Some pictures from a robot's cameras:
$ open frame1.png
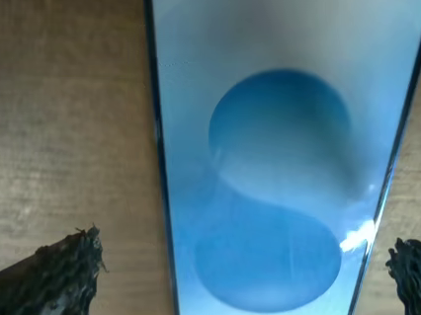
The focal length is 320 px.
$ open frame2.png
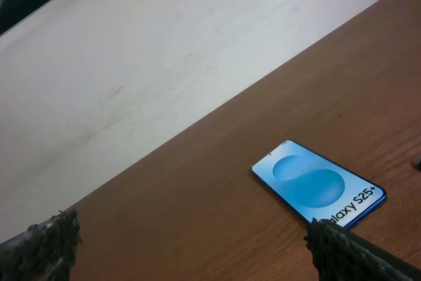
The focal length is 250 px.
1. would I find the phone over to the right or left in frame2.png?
Right
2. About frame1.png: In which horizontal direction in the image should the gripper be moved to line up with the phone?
Right
